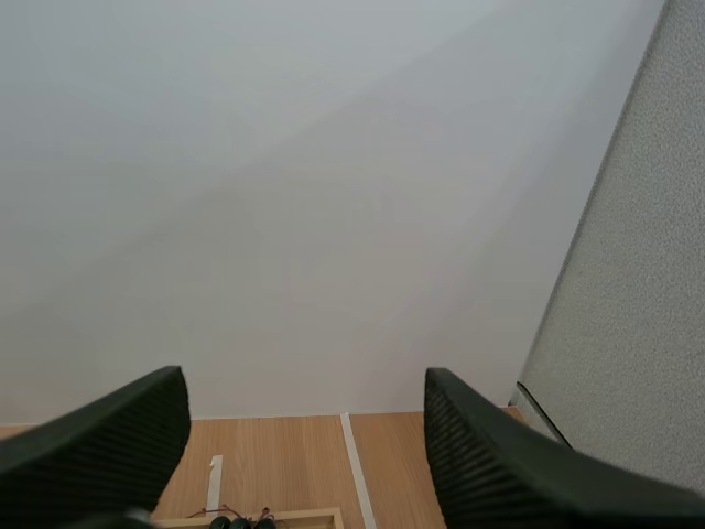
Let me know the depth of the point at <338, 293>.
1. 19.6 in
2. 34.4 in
1.
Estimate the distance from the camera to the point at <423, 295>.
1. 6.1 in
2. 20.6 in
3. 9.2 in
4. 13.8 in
2.
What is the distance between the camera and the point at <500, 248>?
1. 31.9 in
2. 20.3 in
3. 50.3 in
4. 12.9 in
2.
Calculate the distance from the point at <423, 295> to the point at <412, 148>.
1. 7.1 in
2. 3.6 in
1.
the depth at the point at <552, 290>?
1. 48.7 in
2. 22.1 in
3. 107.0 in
2.
